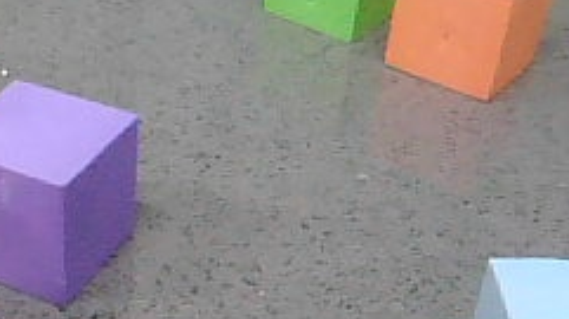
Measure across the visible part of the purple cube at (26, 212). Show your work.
True size ≈ 8.2 cm
Endpoints: (4, 285), (63, 93)
Apparent size = sqrt((63 - 4)^2 + (285 - 93)^2) = 201 px
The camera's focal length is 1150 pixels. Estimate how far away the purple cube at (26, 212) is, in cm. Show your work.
Depth = focal length * true size / apparent size = 1150 * 8.2 / 201 = 46.9 cm
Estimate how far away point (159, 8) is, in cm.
68.4
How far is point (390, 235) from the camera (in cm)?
51.1
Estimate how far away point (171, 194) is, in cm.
53.0
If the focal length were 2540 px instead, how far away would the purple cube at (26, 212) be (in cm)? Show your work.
Depth = focal length * true size / apparent size = 2540 * 8.2 / 201 = 103.6 cm
